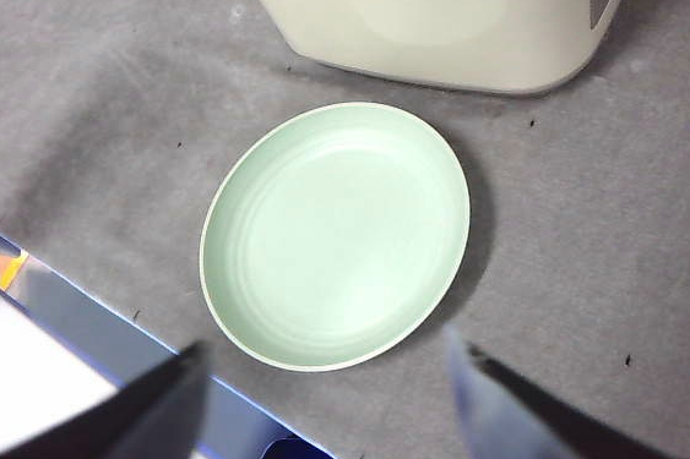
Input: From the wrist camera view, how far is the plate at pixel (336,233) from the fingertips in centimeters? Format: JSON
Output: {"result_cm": 26.1}
